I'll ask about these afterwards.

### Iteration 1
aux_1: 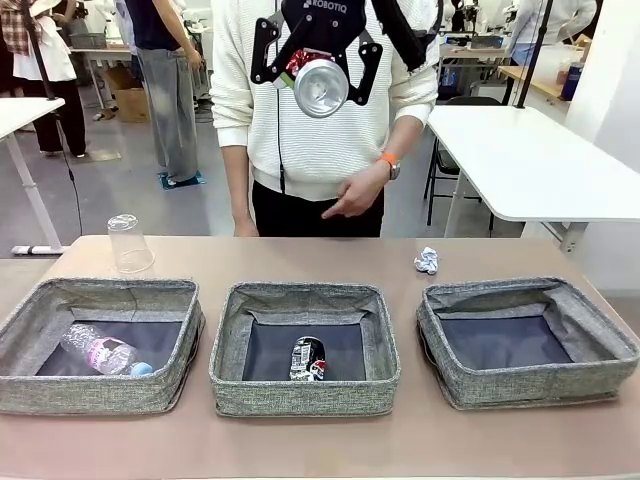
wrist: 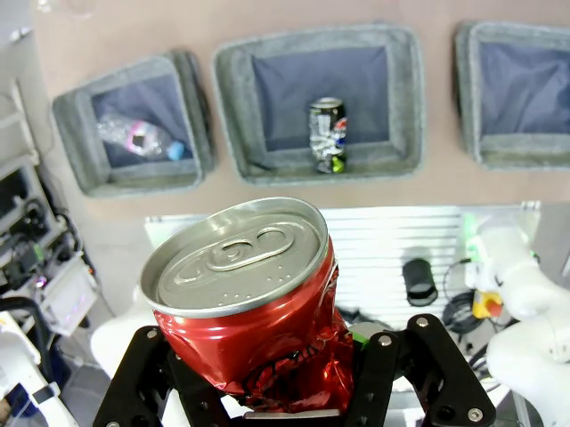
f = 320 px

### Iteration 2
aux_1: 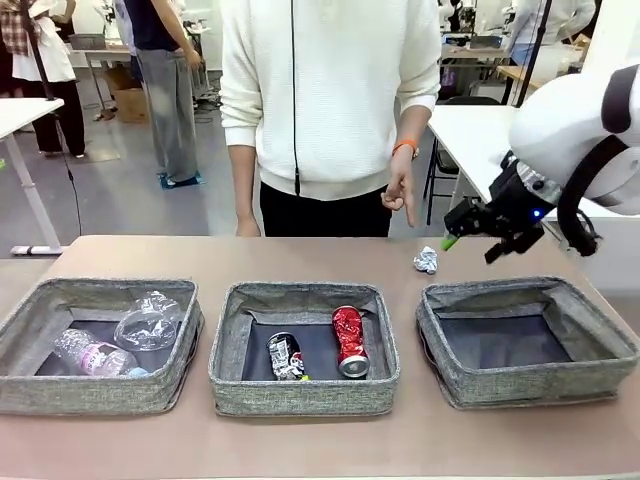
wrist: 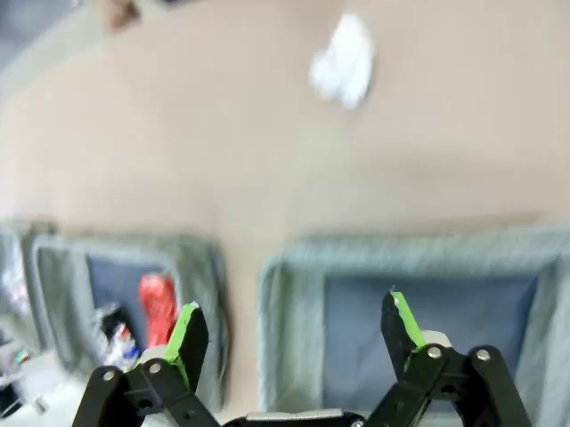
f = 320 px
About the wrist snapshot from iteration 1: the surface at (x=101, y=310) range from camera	250.8cm
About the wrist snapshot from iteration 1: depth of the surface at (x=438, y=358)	9.1cm
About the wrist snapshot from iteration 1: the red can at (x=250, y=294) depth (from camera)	8.8cm
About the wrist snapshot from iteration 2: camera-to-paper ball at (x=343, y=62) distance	25.7cm
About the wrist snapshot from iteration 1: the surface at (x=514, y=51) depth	37.2cm
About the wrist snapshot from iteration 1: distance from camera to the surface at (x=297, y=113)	50.3cm
